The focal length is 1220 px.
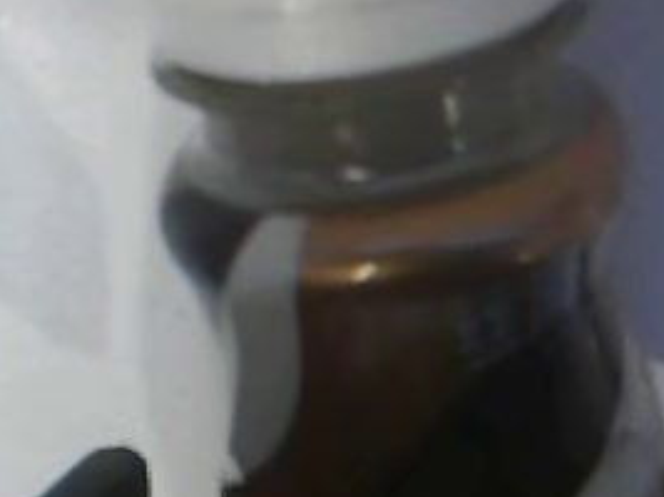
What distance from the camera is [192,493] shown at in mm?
153

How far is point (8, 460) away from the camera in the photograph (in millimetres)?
153

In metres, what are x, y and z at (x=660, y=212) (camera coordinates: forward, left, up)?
(0.127, -0.035, 0.004)

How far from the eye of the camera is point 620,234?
0.423ft

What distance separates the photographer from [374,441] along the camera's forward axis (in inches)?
3.74

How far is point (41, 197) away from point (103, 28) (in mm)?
21

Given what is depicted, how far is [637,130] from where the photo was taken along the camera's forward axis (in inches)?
4.82

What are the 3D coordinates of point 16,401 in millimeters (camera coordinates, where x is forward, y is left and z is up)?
(148, 37, -18)

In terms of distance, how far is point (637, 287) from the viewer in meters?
0.132

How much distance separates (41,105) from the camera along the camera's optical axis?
127 millimetres

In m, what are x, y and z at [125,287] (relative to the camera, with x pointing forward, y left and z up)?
(0.138, 0.023, -0.004)

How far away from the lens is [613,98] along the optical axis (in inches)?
4.75

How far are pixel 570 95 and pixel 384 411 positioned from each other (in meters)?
0.039

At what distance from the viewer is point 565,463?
9.7 cm
